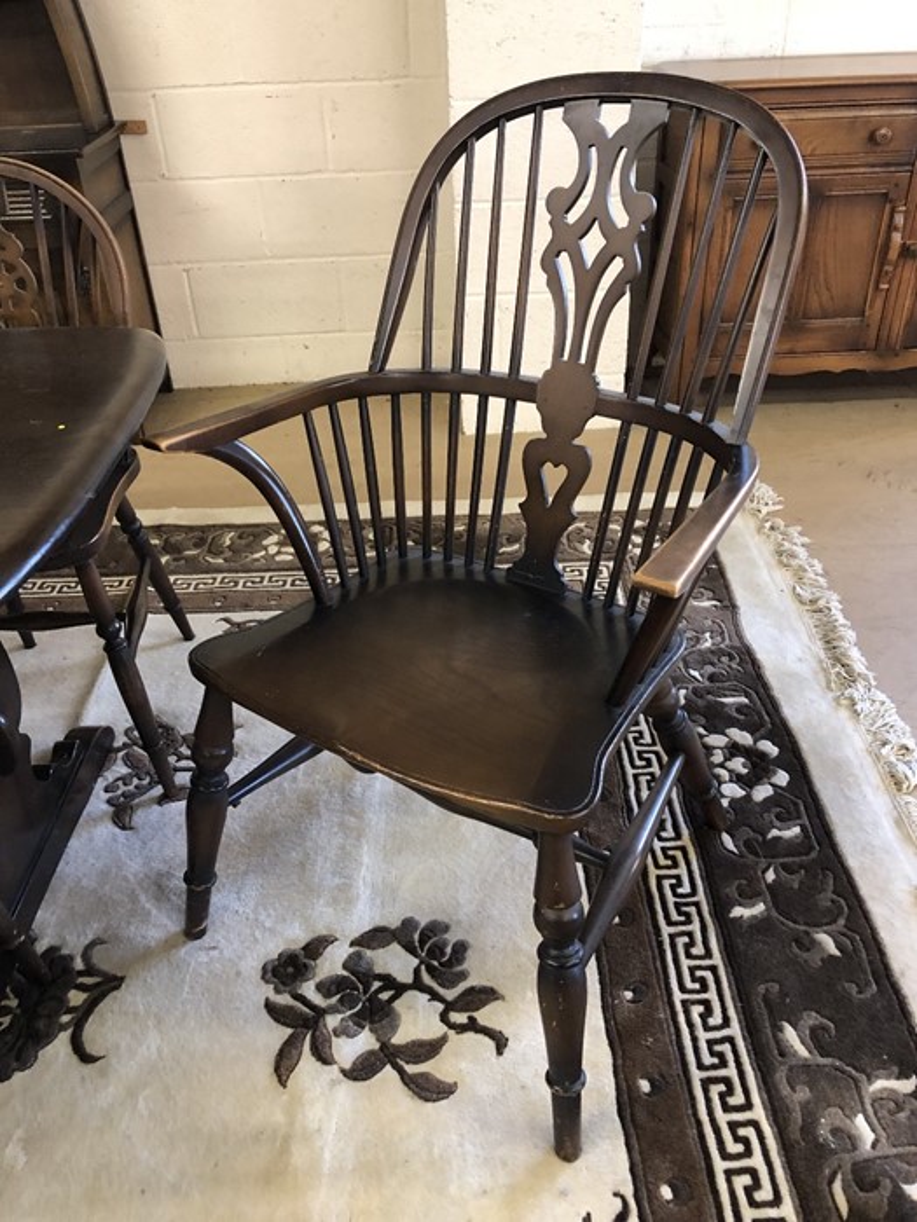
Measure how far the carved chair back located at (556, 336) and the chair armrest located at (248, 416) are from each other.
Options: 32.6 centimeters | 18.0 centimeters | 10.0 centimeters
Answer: 32.6 centimeters
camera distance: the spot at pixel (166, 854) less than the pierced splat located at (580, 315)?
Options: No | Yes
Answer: No
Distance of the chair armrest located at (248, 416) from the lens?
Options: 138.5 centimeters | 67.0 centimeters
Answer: 138.5 centimeters
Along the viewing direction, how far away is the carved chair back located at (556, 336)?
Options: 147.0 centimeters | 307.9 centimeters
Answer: 147.0 centimeters
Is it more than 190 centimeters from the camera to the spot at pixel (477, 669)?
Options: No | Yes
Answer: No
